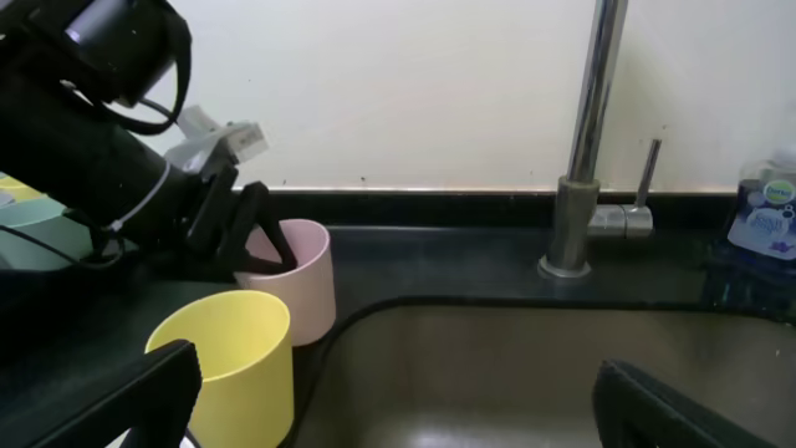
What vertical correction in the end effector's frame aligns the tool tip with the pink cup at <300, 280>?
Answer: Move 0.101 m down.
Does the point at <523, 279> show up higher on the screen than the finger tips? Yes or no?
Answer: Yes.
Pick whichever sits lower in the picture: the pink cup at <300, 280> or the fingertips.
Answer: The fingertips are lower in the picture.
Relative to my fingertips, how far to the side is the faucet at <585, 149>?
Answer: 0.163 m right, approximately.
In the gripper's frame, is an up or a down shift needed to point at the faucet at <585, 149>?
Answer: Move down.
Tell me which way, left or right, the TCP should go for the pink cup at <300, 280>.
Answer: Confirmed: left.
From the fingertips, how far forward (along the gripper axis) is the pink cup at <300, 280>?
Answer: It's 0.170 m.
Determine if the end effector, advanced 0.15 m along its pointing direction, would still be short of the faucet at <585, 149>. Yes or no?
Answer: Yes
